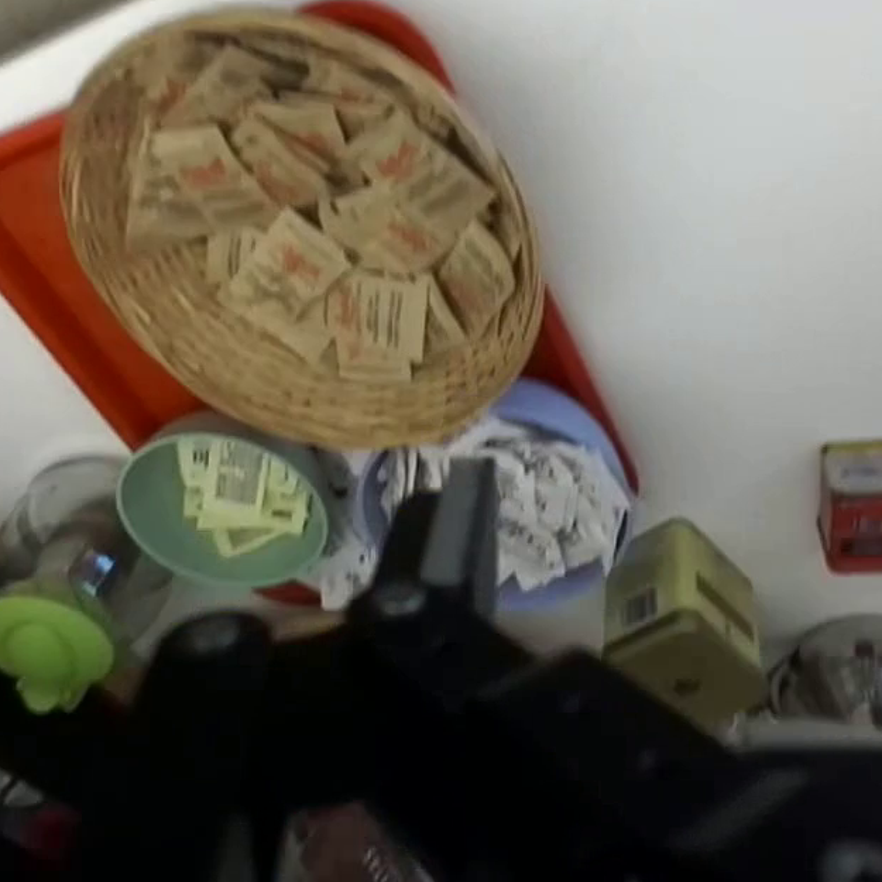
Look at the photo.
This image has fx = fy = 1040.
In terms of actual size, which is smaller: the small red tin near (862, 512) or the basket near (297, 400)?
a: the small red tin
b: the basket
Answer:
a: the small red tin
Moving the basket near (297, 400) toward the yellow tin near (683, 613): up or down, as seen in the picture?
a: down
b: up
Answer:
a: down
Which side of the image would the small red tin near (862, 512) move toward on its way to the yellow tin near (683, 613), the left or the right?
a: left
b: right
Answer:
a: left
which way does the basket near (297, 400) need to move to get to the small red tin near (862, 512)? left or right?
a: right
b: left
Answer:
a: right
